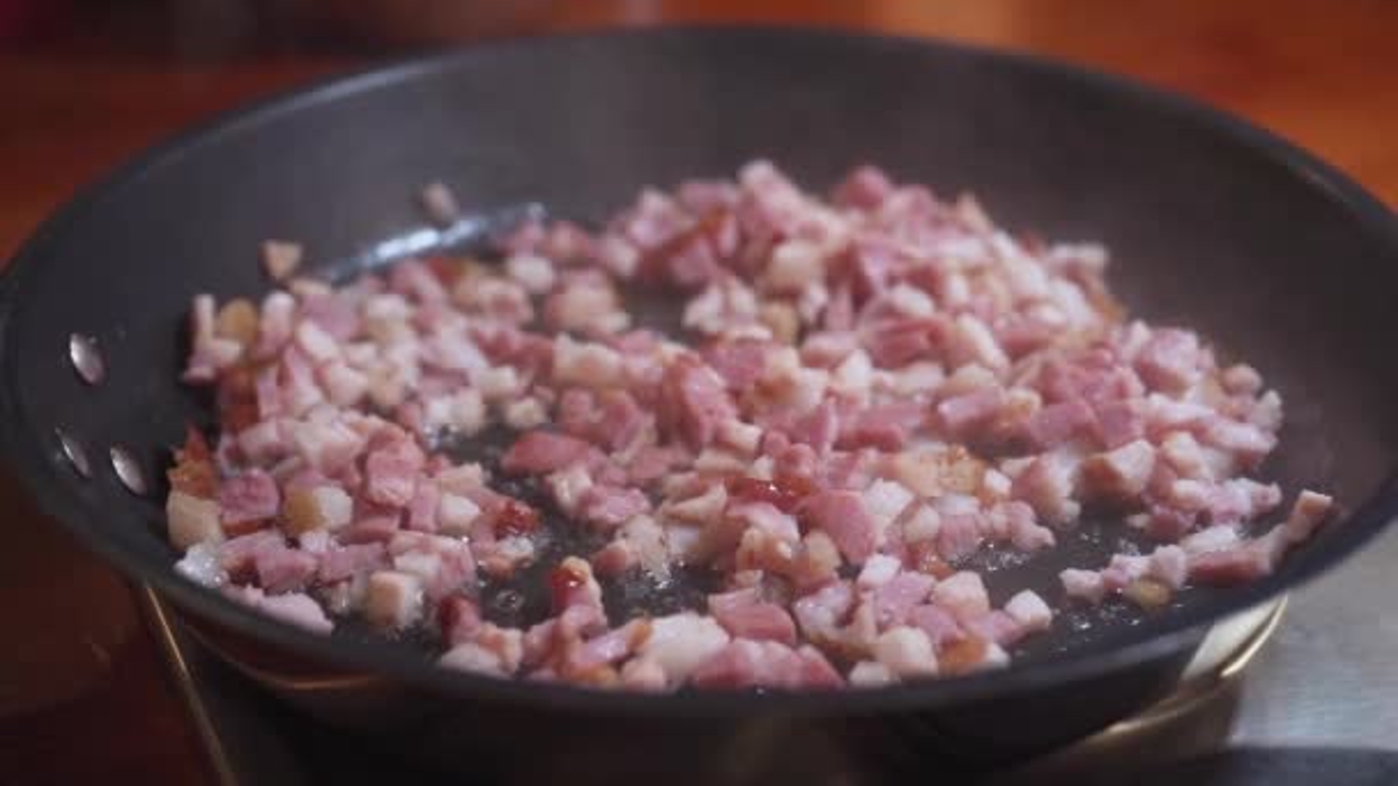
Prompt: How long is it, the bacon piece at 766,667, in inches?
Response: In the real world, the longest dimension of the bacon piece at 766,667 is about 1 in.

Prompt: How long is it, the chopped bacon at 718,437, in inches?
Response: In the real world, the longest dimension of the chopped bacon at 718,437 is about 8 in.

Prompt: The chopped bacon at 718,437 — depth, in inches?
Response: Looking through the camera, the chopped bacon at 718,437 is about 18 in away.

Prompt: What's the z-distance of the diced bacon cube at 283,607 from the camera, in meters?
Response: The depth of the diced bacon cube at 283,607 is 0.40 m.

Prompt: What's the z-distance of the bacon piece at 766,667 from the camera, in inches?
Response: The depth of the bacon piece at 766,667 is 15 in.

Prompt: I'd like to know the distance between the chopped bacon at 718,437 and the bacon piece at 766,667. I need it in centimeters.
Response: Between the chopped bacon at 718,437 and the bacon piece at 766,667, the distance is 8 cm.

